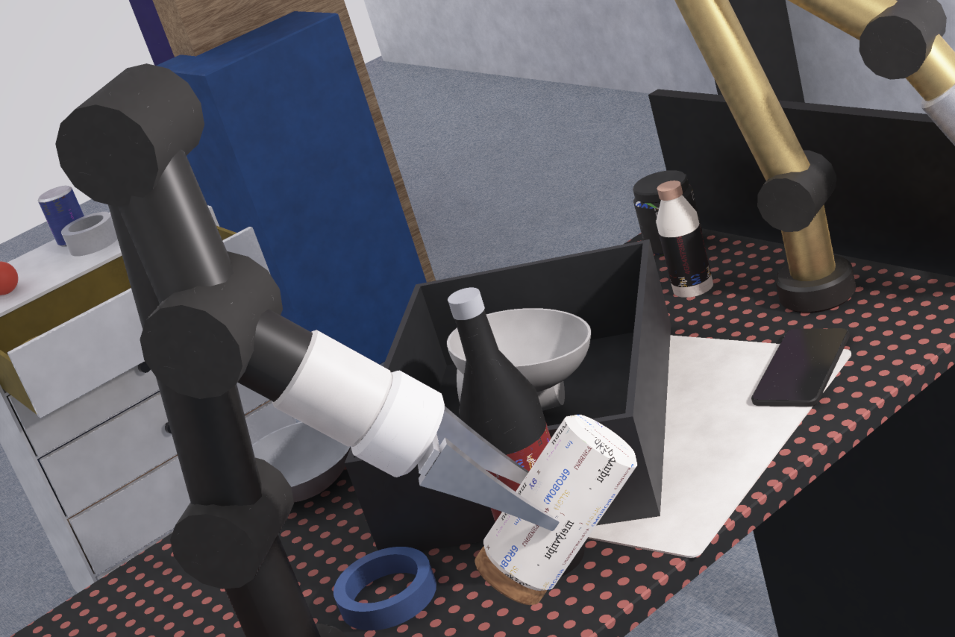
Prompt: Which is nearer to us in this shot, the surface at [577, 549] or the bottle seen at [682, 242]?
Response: Closer: the surface at [577, 549]

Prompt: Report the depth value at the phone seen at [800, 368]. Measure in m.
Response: It's 1.60 m away.

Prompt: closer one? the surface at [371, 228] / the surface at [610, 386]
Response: It's the surface at [610, 386].

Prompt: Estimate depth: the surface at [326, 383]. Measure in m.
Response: 1.10 m.

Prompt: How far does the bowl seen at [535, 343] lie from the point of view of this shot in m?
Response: Roughly 1.65 m from the viewpoint.

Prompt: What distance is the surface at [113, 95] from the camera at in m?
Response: 1.06 m or so.

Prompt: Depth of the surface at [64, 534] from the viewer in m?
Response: The depth is 3.01 m.

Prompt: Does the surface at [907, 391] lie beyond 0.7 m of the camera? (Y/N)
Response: Y

